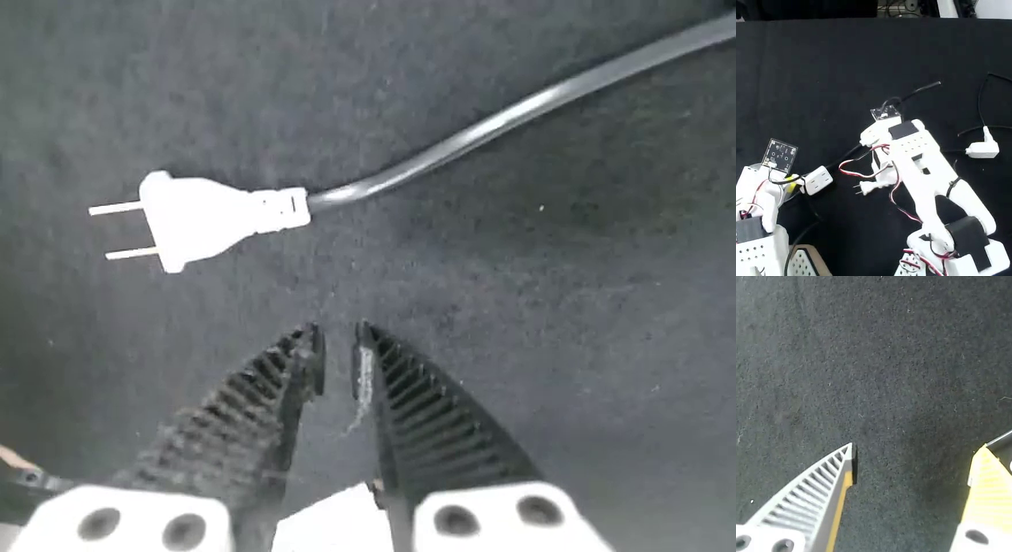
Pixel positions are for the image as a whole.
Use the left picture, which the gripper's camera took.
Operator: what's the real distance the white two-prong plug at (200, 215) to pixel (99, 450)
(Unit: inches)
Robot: roughly 4.9in
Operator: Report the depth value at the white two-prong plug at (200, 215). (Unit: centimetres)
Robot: roughly 13.2cm
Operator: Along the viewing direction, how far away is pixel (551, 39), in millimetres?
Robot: roughly 111mm
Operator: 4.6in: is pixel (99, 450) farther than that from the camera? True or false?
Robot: true
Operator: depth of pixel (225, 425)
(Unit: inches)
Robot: roughly 3.7in
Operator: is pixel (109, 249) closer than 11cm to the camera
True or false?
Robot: false
